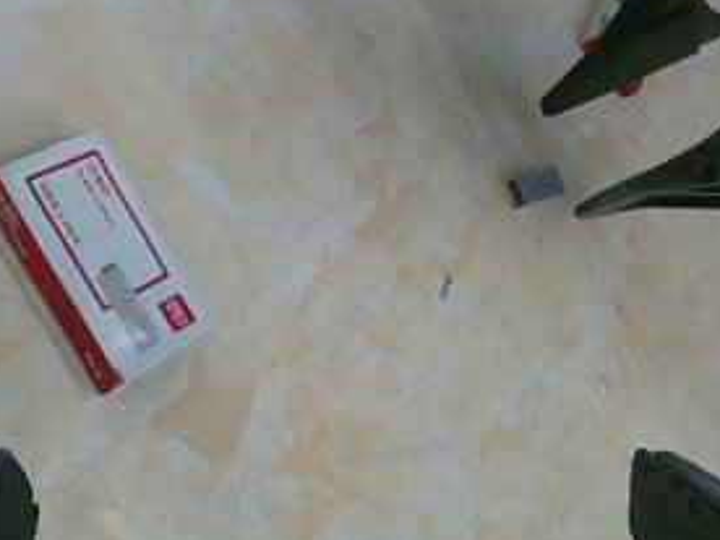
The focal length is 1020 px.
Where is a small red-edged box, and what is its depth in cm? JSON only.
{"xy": [66, 204], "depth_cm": 28.5}
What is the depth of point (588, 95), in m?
0.426
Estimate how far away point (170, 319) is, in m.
0.296
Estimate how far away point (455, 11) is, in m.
0.447
